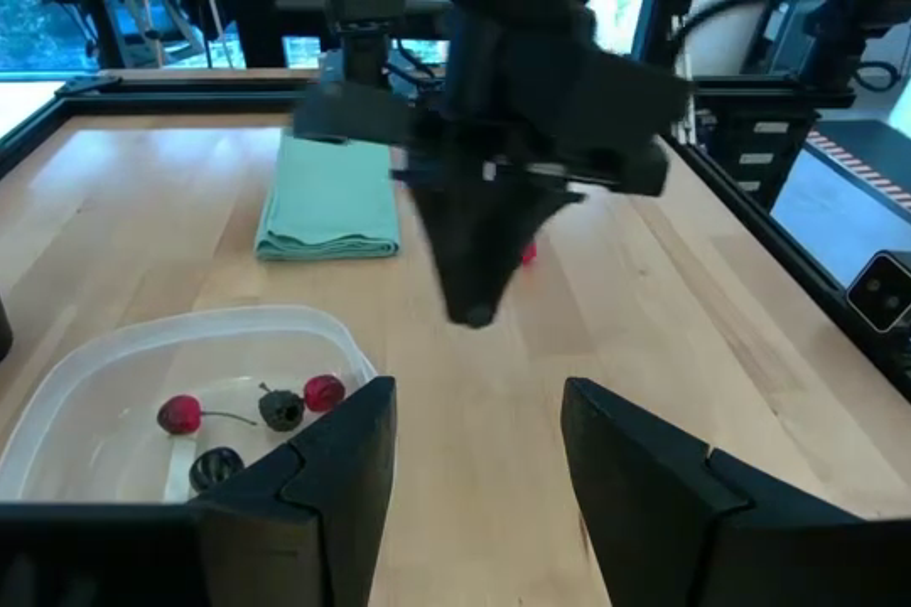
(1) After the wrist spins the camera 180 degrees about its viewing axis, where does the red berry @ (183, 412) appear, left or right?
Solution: right
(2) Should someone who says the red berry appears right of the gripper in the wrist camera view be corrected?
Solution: yes
